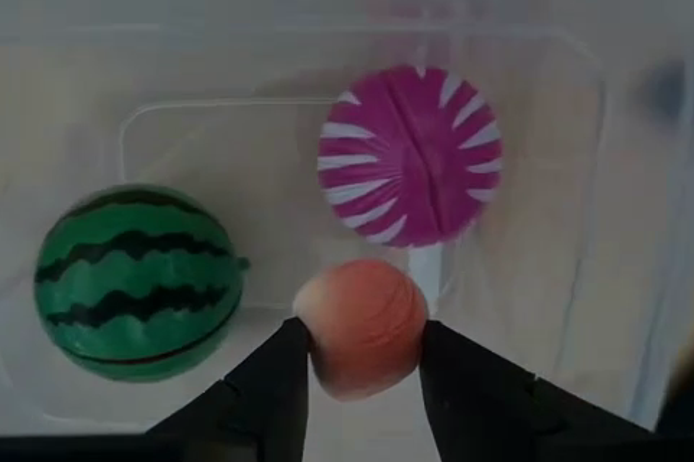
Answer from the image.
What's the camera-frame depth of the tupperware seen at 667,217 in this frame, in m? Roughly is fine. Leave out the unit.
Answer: 0.17
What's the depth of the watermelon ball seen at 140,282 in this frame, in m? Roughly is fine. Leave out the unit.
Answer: 0.12
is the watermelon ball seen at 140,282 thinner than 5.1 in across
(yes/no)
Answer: Yes.
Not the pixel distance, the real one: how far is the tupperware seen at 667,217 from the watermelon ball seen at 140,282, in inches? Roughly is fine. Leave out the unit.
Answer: 7
